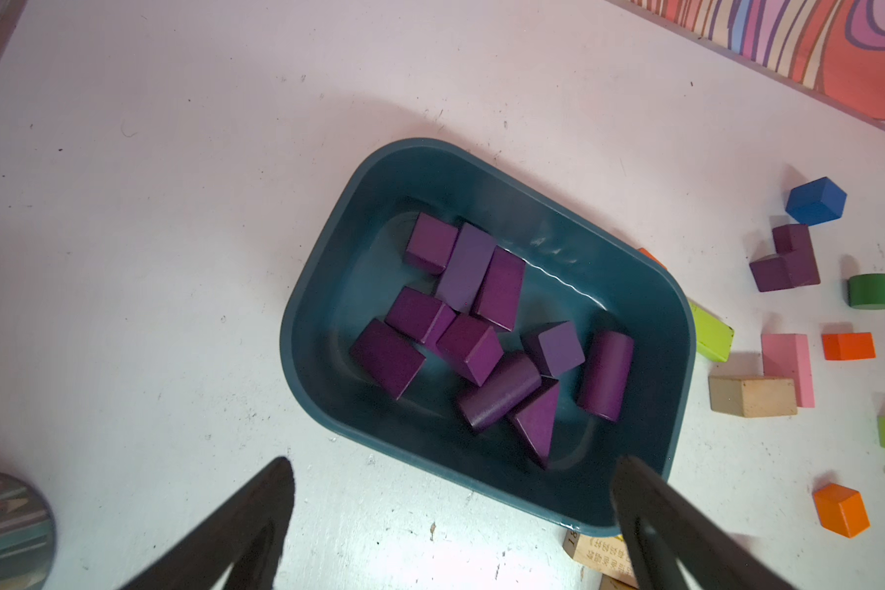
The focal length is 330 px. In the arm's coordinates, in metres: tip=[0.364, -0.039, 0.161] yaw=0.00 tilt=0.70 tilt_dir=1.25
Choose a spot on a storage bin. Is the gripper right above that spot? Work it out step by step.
Storage bin: at (306, 306)
Spot straight below the gripper: (401, 407)
Error right in the picture ~ -0.057 m
Error up in the picture ~ 0.057 m
Picture right, in the arm's axes = (cos(yaw), sin(yaw)) = (cos(0.00), sin(0.00)) = (1.000, 0.000)
Picture up, in the arm's axes = (-sin(yaw), cos(yaw)) = (0.000, 1.000)
Move = error right * picture right + error up * picture up = -0.057 * (1.000, 0.000) + 0.057 * (0.000, 1.000) = (-0.057, 0.057) m
New position = tip + move = (0.364, -0.039) + (-0.057, 0.057) = (0.307, 0.018) m
Length of the move = sqrt((-0.057)**2 + 0.057**2) = 0.081 m
Lined up (within 0.02 m)? 0.081 >= 0.02, so no
